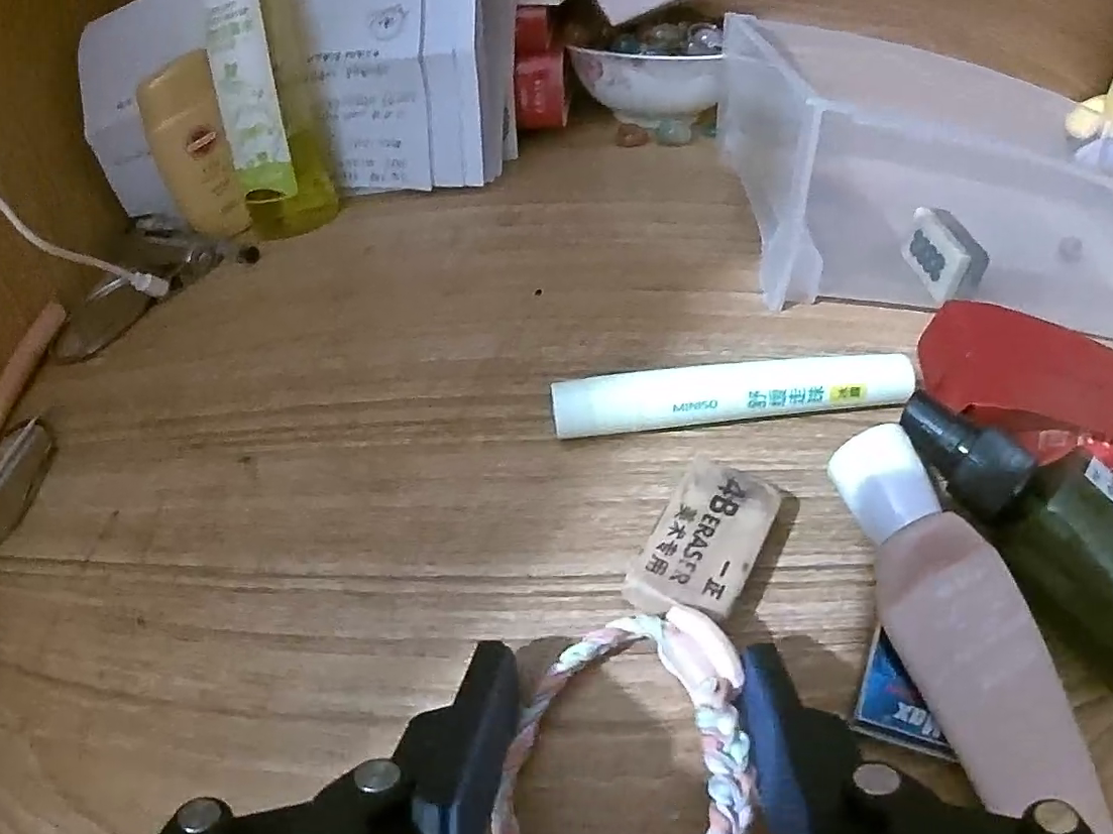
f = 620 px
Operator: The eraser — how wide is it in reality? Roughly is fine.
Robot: 1 in.
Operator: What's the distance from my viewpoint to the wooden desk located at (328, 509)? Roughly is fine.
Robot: 6 in.
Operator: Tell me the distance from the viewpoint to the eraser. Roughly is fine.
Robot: 5 in.
